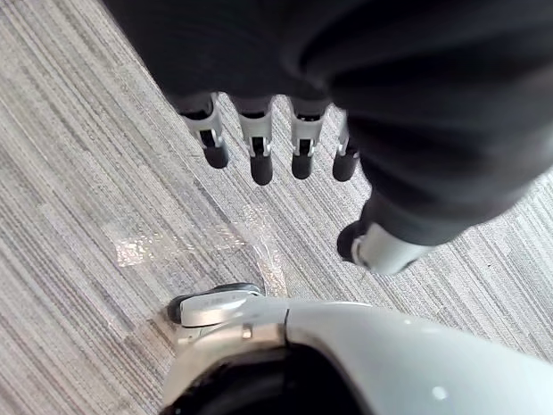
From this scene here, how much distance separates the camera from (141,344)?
1.777 feet

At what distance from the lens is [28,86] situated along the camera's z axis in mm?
554

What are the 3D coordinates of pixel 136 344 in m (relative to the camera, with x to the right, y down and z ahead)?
(-0.279, 0.275, 0.540)

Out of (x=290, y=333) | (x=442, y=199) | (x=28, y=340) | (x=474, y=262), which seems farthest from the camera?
(x=474, y=262)

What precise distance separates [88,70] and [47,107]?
111mm

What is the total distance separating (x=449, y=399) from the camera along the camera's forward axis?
0.276 ft

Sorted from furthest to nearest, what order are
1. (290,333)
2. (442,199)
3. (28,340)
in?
(28,340), (290,333), (442,199)

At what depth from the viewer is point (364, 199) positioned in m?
0.710

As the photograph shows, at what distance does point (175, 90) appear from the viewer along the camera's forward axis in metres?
0.083

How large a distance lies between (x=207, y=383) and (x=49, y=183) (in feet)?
1.924

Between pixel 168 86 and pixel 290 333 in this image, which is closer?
pixel 168 86

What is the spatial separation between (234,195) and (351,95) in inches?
22.70

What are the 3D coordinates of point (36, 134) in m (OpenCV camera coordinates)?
(-0.470, -0.143, 0.547)

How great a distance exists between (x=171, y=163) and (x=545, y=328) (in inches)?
47.99

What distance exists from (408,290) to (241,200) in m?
0.505

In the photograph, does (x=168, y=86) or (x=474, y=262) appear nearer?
(x=168, y=86)

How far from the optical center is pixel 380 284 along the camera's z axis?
687 mm

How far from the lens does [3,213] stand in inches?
20.38

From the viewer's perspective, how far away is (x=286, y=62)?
0.068 meters

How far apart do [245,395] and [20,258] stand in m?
0.601

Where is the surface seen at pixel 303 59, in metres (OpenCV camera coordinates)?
(0.006, -0.033, 0.061)

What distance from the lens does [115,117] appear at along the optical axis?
0.586m
